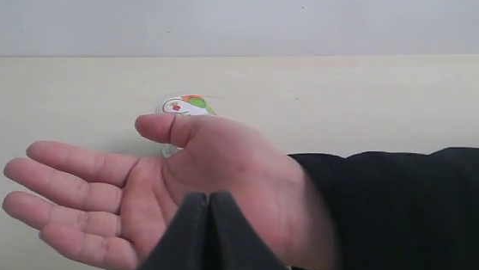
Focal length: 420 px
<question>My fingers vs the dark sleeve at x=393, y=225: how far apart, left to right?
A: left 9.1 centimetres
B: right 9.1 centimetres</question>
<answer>B</answer>
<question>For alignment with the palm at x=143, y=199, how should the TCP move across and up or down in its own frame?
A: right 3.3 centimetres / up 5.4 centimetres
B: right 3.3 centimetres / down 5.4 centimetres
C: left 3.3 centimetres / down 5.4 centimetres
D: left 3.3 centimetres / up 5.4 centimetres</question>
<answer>C</answer>
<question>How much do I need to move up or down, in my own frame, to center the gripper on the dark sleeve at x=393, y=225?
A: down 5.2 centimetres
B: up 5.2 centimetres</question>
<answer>A</answer>
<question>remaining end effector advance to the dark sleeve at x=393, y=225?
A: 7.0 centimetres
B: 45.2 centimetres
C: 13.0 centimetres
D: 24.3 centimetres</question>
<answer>A</answer>
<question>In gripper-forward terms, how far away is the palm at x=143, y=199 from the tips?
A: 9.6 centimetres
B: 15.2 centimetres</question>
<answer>A</answer>
